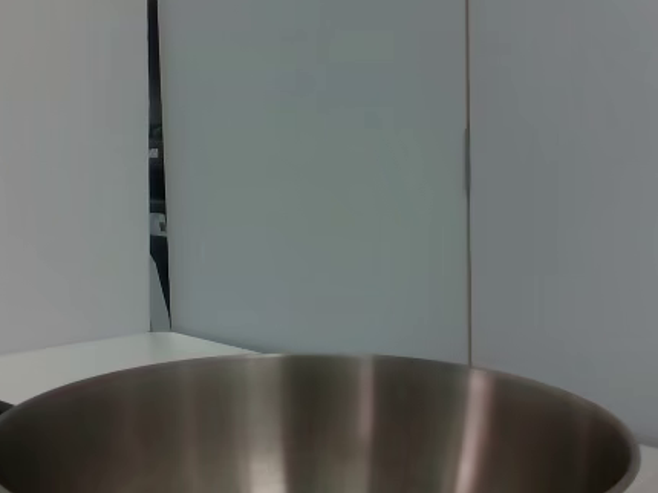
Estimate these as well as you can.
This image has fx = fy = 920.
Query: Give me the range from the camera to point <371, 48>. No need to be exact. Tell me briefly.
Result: Somewhere near 75 cm.
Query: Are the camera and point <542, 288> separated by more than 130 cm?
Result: No.
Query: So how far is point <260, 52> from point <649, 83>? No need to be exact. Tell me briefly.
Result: Best guess: 38 cm.
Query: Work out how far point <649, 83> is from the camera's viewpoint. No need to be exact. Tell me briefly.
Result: Looks like 58 cm.
